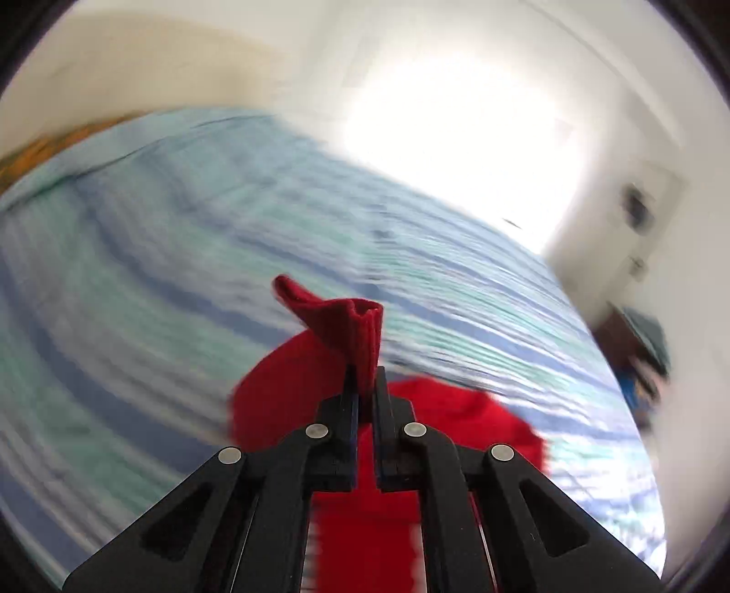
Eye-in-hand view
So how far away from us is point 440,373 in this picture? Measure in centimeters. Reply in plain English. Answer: Point 440,373 appears at a camera distance of 45 cm.
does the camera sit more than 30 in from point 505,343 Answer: no
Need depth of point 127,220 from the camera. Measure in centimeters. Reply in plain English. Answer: The camera sees point 127,220 at a depth of 40 cm.
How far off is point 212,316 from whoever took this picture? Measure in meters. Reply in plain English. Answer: Point 212,316 has a depth from the camera of 0.37 m.
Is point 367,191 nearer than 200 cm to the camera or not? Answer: yes
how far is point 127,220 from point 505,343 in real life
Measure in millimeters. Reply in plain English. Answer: The estimated distance from point 127,220 to point 505,343 is 869 mm.
